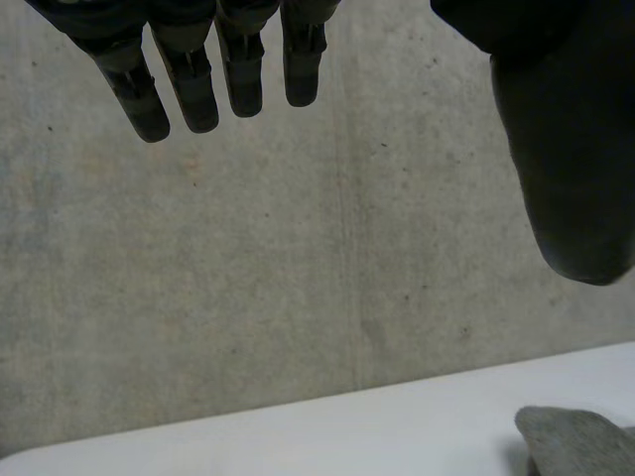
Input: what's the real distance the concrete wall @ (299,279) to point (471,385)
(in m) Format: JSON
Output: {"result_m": 0.352}
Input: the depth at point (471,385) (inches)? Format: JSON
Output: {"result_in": 26.4}
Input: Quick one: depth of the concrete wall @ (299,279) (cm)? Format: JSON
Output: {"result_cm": 65.3}
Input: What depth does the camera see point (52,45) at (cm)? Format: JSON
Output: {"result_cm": 56.5}
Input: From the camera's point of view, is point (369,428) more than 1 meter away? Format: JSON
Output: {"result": false}
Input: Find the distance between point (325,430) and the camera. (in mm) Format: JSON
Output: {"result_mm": 566}
